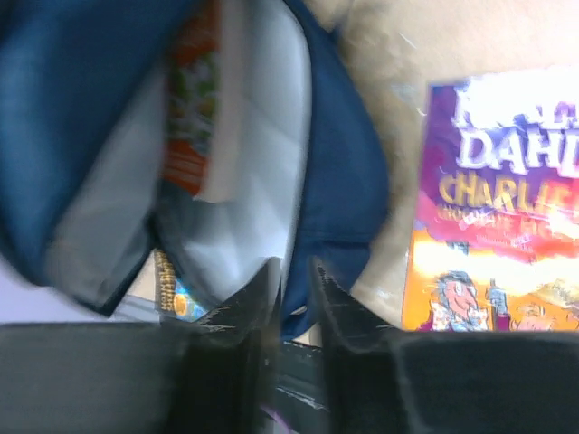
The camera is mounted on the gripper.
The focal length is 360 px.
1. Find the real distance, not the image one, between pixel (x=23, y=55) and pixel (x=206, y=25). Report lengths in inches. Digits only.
5.6
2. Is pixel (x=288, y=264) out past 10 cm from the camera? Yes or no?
yes
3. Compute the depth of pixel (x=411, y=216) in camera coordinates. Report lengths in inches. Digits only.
11.3
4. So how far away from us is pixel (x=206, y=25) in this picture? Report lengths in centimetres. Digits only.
27.7
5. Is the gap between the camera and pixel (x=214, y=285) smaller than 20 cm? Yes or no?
no
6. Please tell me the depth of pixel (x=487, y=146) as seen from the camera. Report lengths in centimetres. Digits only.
24.2
